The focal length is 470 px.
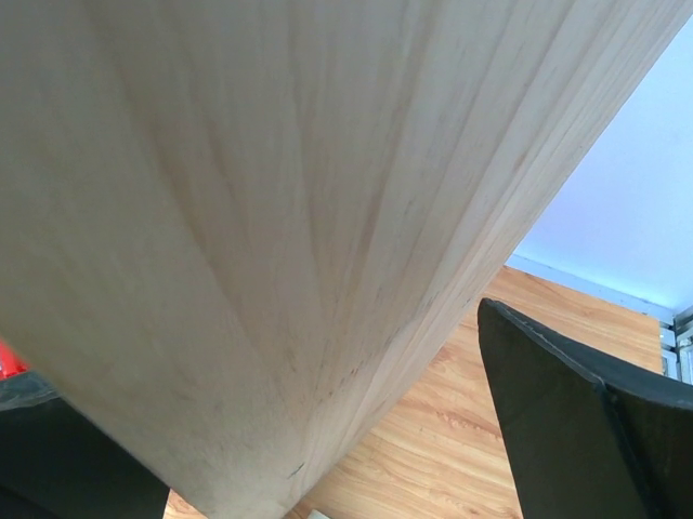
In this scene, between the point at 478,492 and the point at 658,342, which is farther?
the point at 658,342

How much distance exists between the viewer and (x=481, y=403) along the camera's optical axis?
0.448 m

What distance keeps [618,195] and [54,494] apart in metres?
0.510

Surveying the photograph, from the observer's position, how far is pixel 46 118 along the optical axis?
0.035 metres

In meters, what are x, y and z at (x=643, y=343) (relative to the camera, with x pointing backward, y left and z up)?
(-0.509, -0.328, -0.093)

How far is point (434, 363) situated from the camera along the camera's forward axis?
46.4 centimetres

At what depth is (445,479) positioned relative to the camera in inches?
15.92

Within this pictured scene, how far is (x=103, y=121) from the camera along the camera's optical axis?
3.7 cm

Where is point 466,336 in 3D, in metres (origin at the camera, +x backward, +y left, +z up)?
(-0.487, -0.126, -0.081)

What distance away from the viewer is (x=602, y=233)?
50.1 cm

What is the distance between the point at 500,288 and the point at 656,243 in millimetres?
166

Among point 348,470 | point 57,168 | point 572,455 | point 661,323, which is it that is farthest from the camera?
point 661,323

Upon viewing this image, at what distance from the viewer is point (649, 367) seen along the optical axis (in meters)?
0.493

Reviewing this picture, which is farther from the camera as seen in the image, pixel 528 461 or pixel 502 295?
pixel 502 295

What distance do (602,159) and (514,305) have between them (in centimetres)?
17.5

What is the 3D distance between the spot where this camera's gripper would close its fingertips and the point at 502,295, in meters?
0.413

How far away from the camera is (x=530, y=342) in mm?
108

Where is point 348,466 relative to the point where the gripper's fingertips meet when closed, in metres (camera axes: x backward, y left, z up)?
(-0.250, -0.008, -0.161)

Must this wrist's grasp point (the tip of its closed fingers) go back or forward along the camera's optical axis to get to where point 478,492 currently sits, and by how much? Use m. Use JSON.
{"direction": "forward", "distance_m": 0.252}

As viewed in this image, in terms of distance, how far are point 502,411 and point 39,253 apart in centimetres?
12.0

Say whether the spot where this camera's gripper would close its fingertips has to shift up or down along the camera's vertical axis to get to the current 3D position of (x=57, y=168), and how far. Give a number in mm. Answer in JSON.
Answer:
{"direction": "up", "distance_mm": 25}

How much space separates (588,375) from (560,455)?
2.1 cm

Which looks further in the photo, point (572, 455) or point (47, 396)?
point (572, 455)

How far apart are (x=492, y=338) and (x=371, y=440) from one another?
0.311m

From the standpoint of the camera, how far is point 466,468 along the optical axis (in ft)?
1.352

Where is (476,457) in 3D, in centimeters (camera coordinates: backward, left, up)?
(-41.8, -11.8, -17.9)

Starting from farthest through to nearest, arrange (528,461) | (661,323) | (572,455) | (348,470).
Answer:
(661,323), (348,470), (528,461), (572,455)
